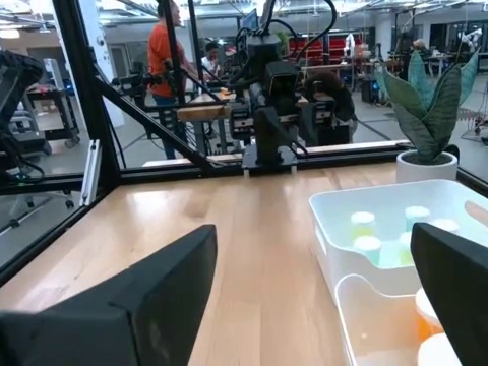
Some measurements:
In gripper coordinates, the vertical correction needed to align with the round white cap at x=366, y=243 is 12 cm down.
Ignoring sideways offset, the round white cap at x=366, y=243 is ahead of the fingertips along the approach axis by 19 cm.
